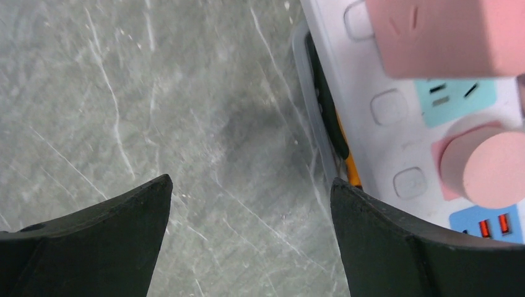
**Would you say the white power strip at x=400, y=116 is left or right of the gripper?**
Right.

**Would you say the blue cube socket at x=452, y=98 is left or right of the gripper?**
Right.

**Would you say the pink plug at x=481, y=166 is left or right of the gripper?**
Right.

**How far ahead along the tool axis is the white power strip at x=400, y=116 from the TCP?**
1.3 centimeters.

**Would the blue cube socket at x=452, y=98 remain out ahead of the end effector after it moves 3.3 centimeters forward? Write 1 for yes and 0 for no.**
0

